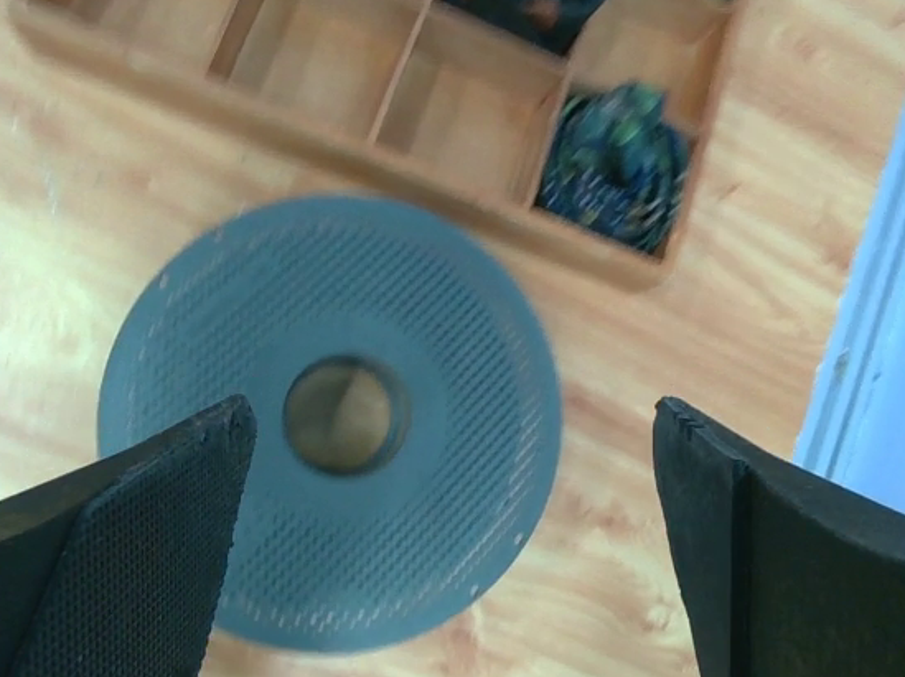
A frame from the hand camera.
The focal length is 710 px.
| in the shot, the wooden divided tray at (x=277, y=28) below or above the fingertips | above |
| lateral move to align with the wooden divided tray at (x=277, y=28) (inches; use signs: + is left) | +4.3 |
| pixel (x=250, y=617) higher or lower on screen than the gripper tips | lower |
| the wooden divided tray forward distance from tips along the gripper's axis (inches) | 11.5 |
